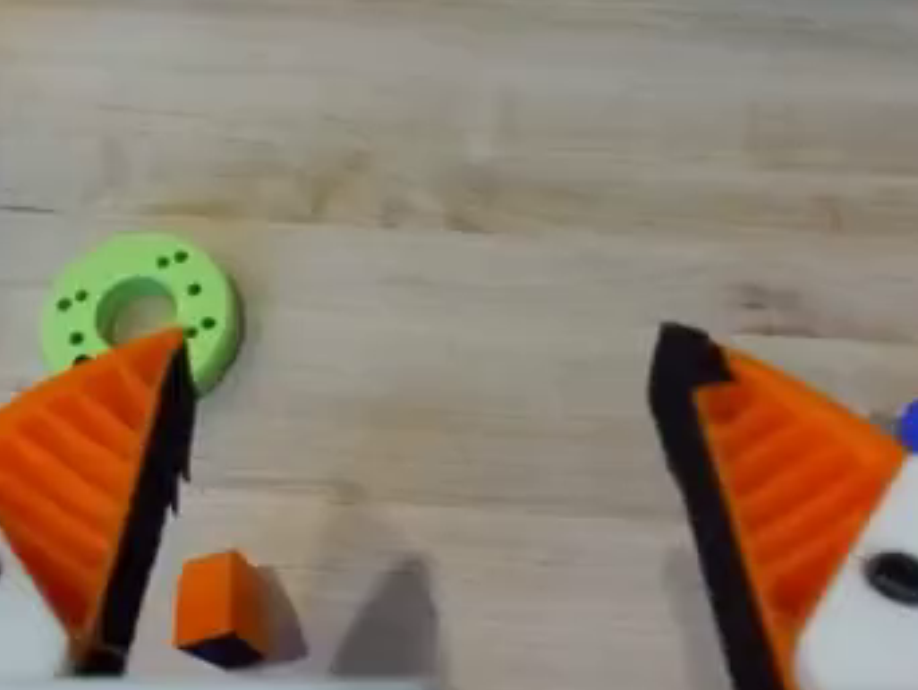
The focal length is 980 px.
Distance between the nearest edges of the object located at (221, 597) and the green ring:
7.8 centimeters
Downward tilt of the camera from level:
67°
